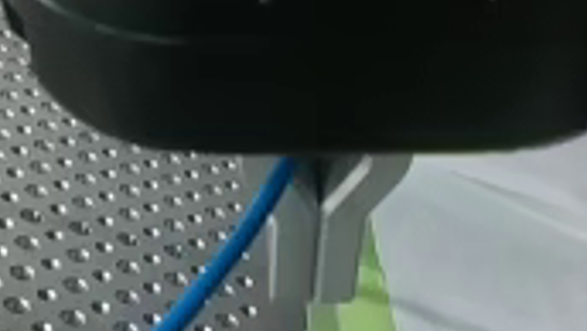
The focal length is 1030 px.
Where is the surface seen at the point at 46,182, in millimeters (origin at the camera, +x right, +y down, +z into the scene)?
(-105, 7, 435)

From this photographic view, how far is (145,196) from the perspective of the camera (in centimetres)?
45.6

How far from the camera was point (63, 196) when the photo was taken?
0.431 metres

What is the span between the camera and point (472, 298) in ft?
1.640

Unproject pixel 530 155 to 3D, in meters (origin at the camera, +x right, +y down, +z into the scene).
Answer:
(0.162, -0.006, 0.723)

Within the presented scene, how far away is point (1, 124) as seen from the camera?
0.463 metres

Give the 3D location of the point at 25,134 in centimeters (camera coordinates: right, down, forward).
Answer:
(-12.1, -1.4, 46.3)

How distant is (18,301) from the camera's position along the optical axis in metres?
0.361

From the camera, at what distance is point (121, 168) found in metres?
0.469

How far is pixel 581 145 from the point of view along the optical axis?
785 millimetres

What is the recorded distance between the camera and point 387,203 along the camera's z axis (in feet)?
1.794

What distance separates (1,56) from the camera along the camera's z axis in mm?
522

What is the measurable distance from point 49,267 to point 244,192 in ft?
0.416
